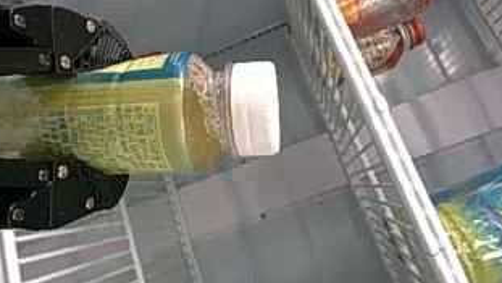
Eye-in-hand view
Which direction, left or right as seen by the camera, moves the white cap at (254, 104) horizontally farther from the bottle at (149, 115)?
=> right
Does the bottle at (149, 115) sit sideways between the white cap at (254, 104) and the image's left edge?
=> yes
